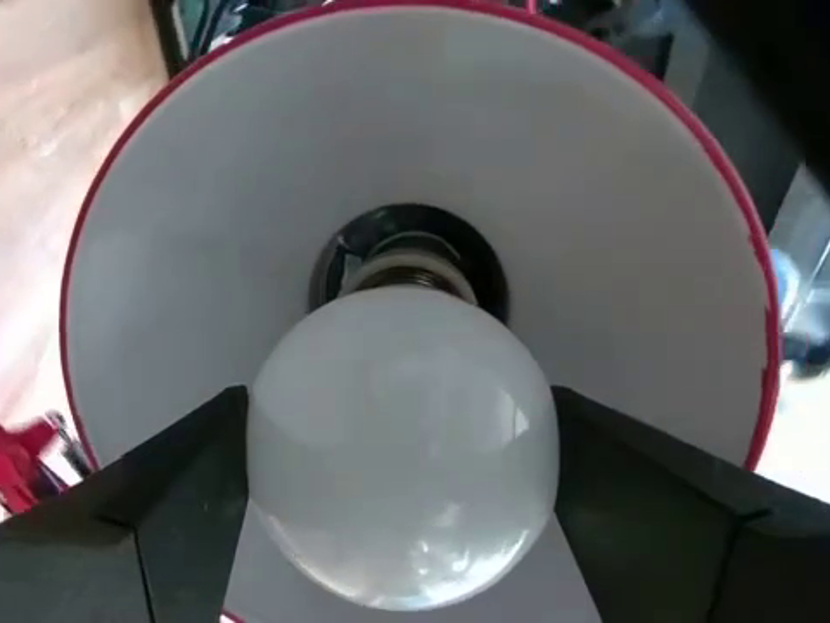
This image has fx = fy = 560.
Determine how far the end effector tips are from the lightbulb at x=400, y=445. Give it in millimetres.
Around 24 mm
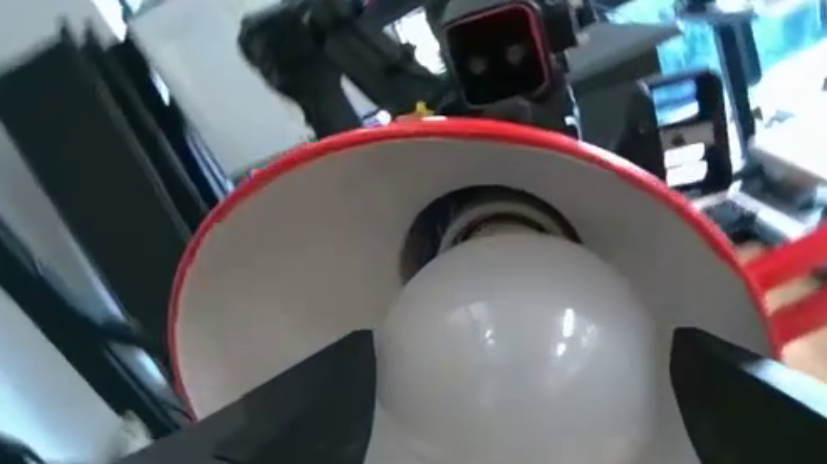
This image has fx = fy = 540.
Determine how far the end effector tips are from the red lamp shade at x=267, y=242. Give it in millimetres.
Around 61 mm
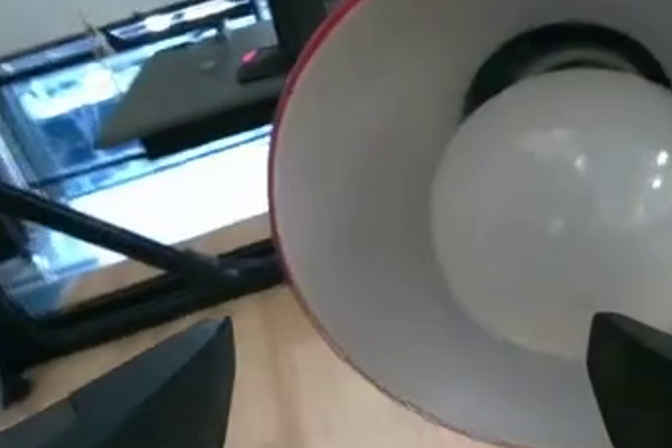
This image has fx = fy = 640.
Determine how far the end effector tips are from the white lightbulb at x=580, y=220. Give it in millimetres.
Around 41 mm
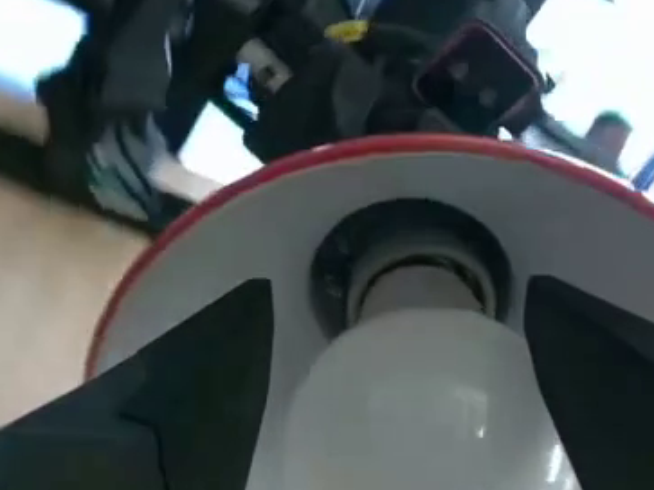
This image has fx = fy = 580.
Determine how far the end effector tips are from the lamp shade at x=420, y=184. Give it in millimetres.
Around 28 mm
